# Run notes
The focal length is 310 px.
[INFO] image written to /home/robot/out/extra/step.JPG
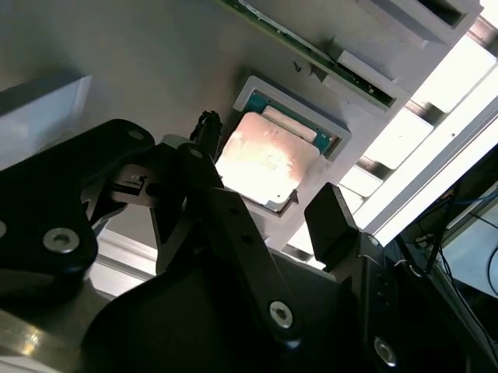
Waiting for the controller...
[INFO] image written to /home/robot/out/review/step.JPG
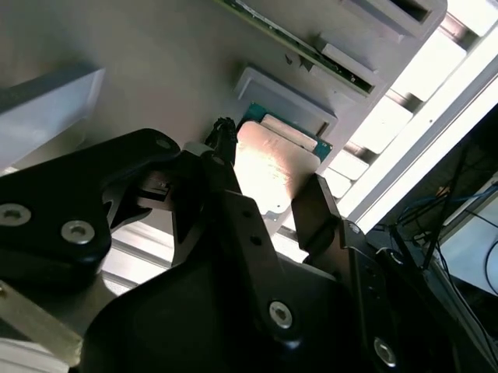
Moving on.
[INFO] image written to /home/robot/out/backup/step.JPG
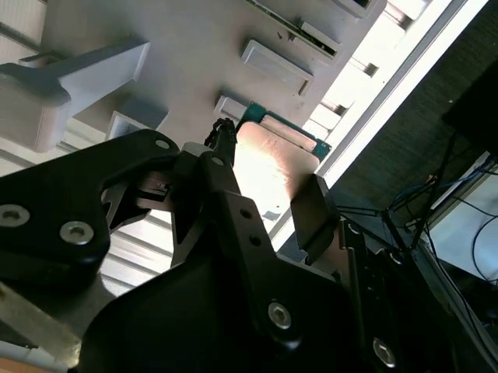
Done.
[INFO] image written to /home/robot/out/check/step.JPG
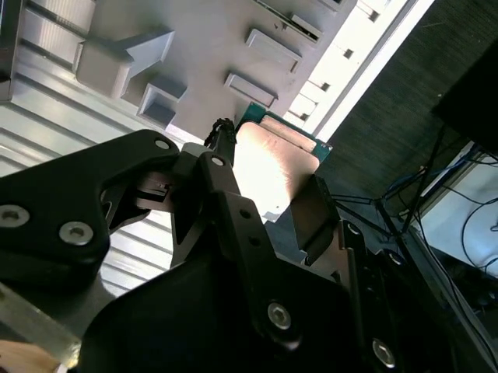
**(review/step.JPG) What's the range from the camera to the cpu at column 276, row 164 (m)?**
0.150 m.

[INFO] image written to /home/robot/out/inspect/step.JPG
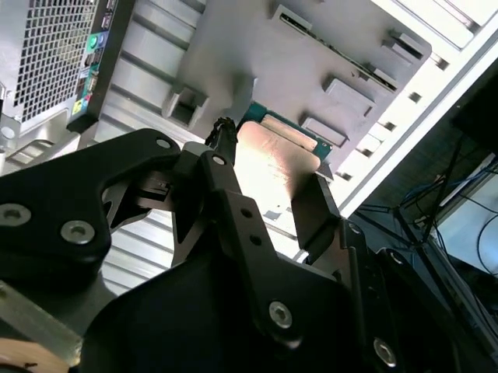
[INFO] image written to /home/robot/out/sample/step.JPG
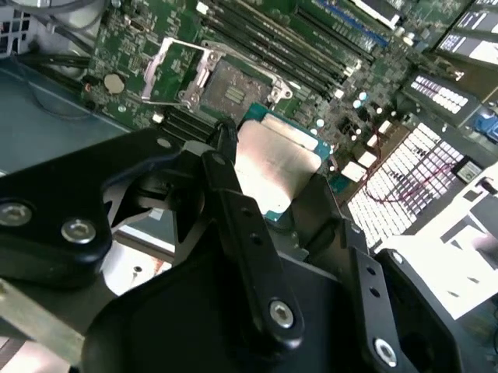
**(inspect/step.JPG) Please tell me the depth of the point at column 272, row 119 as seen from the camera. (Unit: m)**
0.146 m.

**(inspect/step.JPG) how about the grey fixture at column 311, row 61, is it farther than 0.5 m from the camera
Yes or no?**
No.

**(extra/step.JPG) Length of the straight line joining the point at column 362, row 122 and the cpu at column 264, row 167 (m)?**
0.055 m.

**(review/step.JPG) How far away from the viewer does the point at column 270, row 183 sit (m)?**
0.156 m.

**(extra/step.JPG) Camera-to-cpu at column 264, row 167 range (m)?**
0.156 m.

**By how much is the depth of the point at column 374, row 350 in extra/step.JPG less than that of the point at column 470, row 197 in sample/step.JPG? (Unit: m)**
0.135 m.

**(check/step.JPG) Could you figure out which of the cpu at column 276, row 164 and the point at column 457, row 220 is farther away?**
The point at column 457, row 220.

